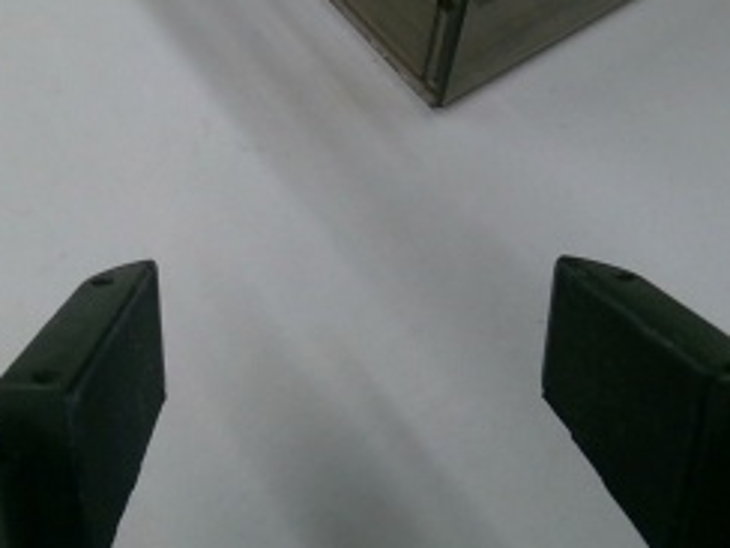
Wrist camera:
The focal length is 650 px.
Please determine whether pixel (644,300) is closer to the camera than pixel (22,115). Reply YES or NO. YES
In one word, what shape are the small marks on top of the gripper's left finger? Round
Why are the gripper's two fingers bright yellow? They aren't yellow; both fingers are black or very dark.
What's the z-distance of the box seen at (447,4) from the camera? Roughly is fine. Close to 15 cm.
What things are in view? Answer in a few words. Two gripper fingers, a boxy object's corner, a pale surface
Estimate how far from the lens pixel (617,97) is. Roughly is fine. About 18 cm from the camera.
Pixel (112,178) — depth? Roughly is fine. Depth: 16 cm.
